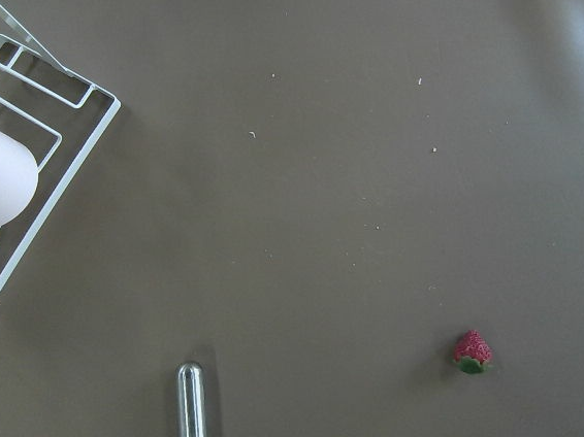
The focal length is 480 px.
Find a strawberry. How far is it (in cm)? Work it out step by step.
Pixel: (474, 355)
Edges: (457, 365), (486, 344)
Apparent span = √((486 − 457)² + (365 − 344)²) = 36 px
Real span ≈ 3.2 cm
Distance = focal length × real span / apparent span = 480 × 3.2 / 36 = 42.7 cm
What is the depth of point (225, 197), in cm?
44.8
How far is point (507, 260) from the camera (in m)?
0.456
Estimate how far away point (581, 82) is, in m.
0.492
